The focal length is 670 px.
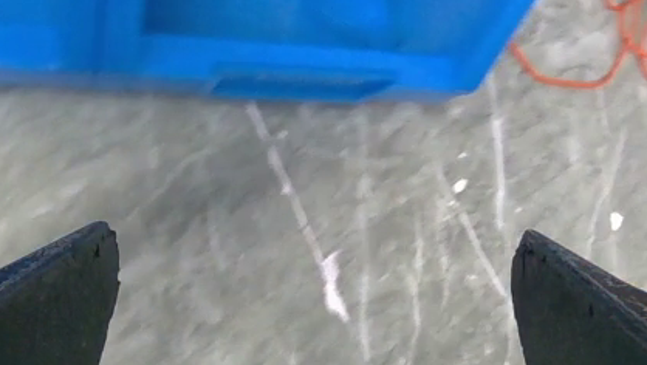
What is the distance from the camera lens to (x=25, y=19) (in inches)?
10.43

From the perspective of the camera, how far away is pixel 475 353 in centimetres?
33.8

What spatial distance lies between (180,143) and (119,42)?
0.259 ft

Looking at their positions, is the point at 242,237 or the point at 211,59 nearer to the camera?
the point at 211,59

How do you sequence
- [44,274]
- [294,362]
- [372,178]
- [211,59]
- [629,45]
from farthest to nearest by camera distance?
1. [629,45]
2. [372,178]
3. [294,362]
4. [211,59]
5. [44,274]

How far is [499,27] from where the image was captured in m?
0.253

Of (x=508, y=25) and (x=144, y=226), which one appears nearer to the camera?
(x=508, y=25)

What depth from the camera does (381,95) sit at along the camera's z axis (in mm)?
278

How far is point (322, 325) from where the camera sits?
1.011 feet

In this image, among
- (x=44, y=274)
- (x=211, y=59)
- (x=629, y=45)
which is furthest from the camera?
(x=629, y=45)

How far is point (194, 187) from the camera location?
0.953ft

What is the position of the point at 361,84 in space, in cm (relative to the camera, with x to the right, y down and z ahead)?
(1.6, -4.1, 27.5)

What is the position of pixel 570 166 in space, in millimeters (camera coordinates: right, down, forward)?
(138, -9, 369)

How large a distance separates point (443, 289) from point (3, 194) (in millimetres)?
203

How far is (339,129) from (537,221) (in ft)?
0.406

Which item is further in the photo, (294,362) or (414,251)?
(414,251)

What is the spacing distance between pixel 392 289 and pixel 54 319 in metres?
0.222

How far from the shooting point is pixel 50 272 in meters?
0.115

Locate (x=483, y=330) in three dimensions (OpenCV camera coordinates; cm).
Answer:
(8.2, 7.5, 34.0)

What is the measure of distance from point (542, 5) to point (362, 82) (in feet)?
0.518

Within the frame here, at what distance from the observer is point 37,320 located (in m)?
0.111

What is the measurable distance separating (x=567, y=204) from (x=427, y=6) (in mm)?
144

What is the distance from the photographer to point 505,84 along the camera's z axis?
355 mm
